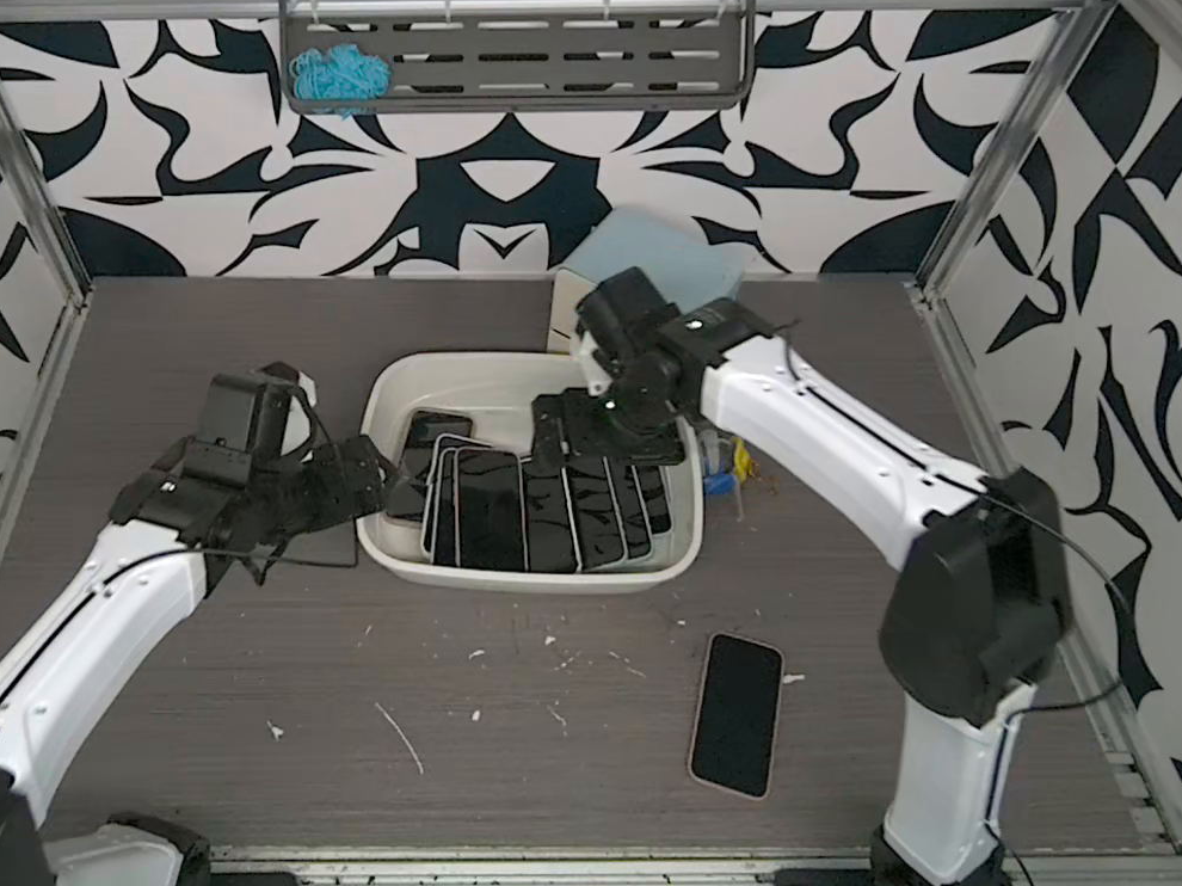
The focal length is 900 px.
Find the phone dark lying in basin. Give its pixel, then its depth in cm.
(407, 478), 100.9 cm
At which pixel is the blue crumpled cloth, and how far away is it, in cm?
(343, 79), 92.2 cm
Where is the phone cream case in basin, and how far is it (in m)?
(486, 539), 0.934 m
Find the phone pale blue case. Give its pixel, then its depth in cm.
(605, 530), 95.2 cm
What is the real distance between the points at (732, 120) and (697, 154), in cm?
5.8
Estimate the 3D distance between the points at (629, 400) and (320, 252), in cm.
62.2
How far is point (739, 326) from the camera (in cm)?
64.6
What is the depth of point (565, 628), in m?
0.923
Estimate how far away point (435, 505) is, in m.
0.951
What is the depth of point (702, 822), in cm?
81.0
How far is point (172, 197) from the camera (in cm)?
116.7
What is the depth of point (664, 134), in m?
1.098
